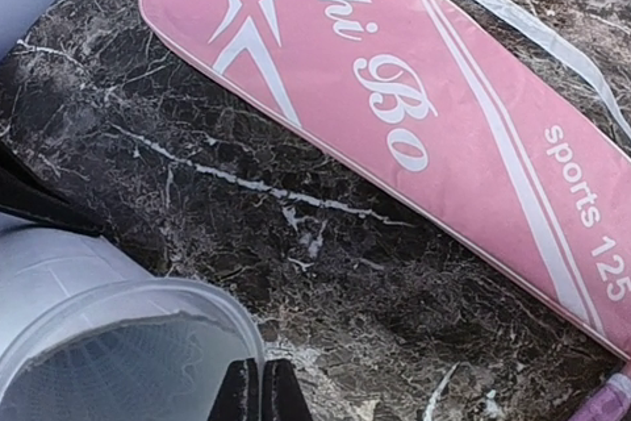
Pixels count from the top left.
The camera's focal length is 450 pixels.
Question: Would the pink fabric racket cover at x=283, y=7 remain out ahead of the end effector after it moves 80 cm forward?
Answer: No

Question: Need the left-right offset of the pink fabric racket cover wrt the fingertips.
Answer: 2.3 cm to the right

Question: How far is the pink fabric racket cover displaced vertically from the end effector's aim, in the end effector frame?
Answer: 3.1 cm up

